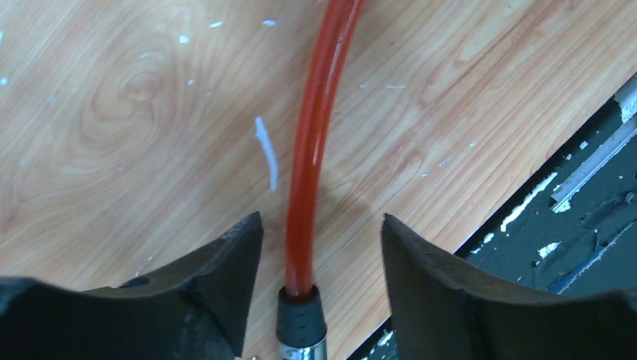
In camera coordinates, pixel (x=142, y=176) has a depth of 139 millimetres.
The distance from pixel (x=493, y=40) to pixel (x=142, y=176) is 169 millimetres.
The Euclidean distance from pixel (x=521, y=18) to pixel (x=607, y=73) measures 59 millimetres.
From the lens, pixel (x=493, y=40) is about 149 millimetres away.
As far as I can tell, pixel (x=208, y=342) is 74 millimetres from the camera.
Pixel (x=521, y=18) lies at roughly 149 millimetres from the camera.
The range from the camera to pixel (x=155, y=321) is 49 millimetres.
Seen from the camera, pixel (x=369, y=115) lies at a depth of 149 millimetres.
